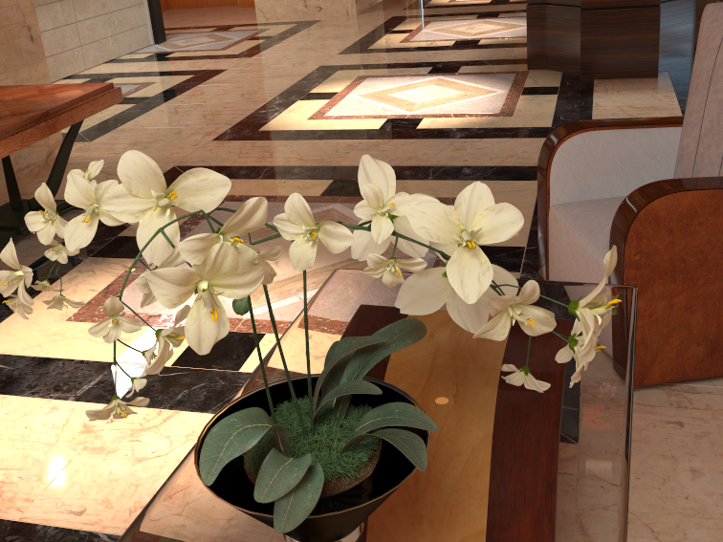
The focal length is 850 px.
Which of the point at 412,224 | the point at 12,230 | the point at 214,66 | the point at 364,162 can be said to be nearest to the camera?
the point at 412,224

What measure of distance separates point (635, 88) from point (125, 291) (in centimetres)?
378

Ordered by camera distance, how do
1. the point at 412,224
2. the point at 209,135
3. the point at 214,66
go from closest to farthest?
the point at 412,224, the point at 209,135, the point at 214,66

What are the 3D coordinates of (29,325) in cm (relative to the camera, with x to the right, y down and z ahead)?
(-121, 20, 310)

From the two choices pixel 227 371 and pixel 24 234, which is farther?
pixel 24 234

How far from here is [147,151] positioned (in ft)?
16.9

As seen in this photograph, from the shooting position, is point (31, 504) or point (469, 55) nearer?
point (31, 504)

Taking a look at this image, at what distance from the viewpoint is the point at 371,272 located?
1.00 m

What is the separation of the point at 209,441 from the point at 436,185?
3206 mm

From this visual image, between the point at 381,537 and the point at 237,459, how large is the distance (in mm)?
238

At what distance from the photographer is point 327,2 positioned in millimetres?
10064

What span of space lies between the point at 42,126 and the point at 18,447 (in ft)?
5.44

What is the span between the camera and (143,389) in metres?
2.63

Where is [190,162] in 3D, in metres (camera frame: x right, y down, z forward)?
(-0.99, -0.63, 4.86)

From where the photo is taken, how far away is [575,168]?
2.73 metres

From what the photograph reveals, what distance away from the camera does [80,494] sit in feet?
7.20

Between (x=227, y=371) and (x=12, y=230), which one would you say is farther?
(x=12, y=230)

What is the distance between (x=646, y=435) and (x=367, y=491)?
3.94 feet

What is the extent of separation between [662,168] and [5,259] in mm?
2244

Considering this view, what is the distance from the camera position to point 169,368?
8.97ft

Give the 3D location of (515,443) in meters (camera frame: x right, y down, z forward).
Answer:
(0.26, 0.28, 1.43)

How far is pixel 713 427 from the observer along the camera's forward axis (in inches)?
87.9

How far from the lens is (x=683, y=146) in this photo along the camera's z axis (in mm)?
2660
